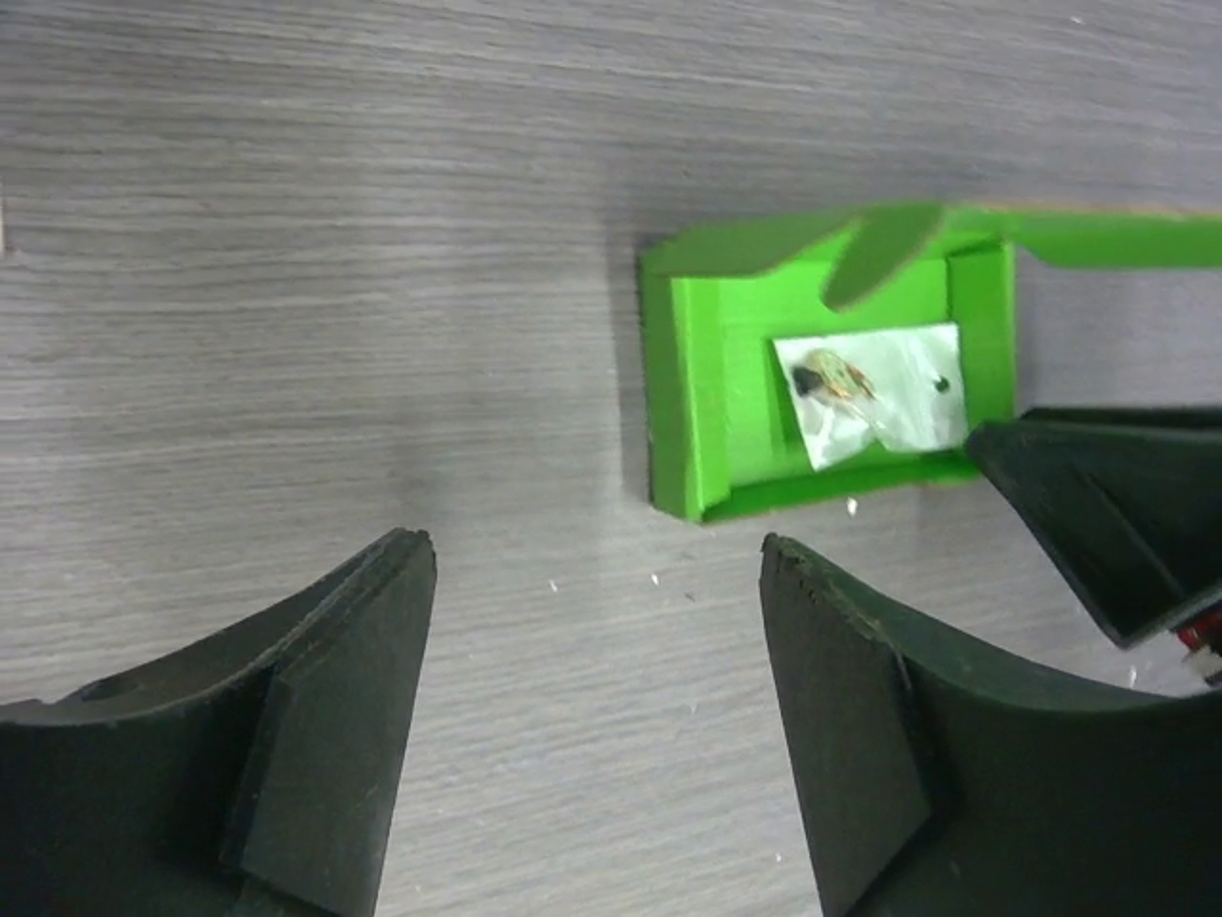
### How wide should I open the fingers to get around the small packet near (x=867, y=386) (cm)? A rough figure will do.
about 4 cm

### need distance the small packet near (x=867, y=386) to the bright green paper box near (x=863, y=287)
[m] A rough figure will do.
about 0.14 m

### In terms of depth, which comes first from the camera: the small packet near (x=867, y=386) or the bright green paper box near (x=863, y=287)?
the bright green paper box

